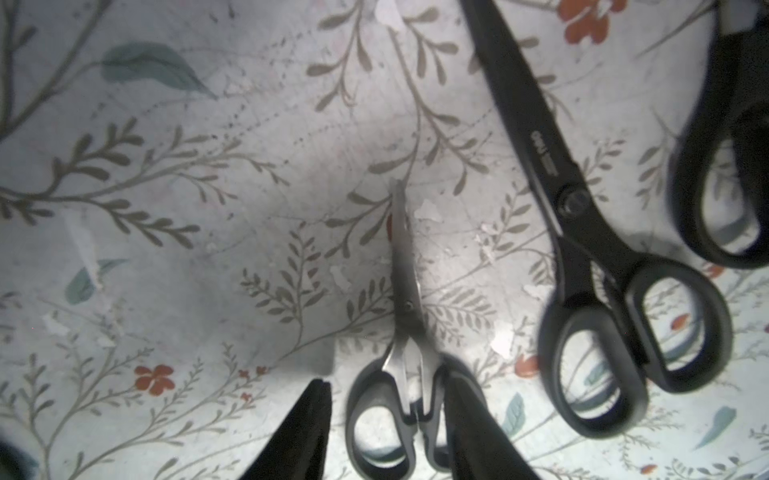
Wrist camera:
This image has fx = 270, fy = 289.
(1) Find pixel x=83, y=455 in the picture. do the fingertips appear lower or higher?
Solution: higher
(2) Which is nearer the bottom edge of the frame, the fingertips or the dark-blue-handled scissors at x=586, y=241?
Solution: the fingertips
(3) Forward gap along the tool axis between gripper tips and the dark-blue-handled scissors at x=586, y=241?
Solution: approx. 0.6 inches
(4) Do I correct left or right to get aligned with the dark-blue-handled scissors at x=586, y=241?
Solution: right
